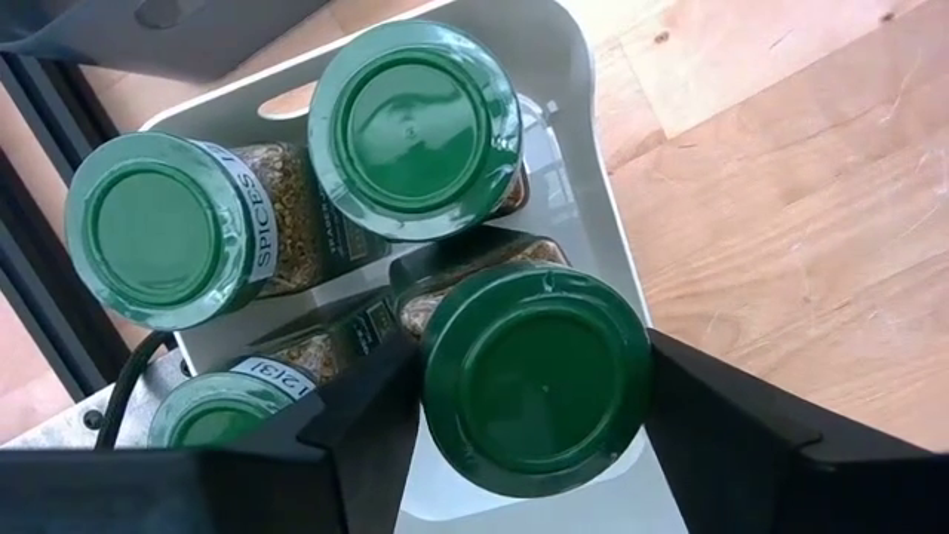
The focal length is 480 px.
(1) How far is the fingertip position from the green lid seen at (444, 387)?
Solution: Roughly 0.028 m.
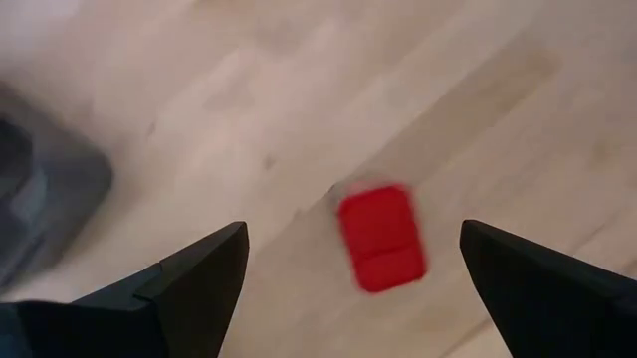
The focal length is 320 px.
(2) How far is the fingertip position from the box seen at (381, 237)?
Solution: Roughly 0.099 m.
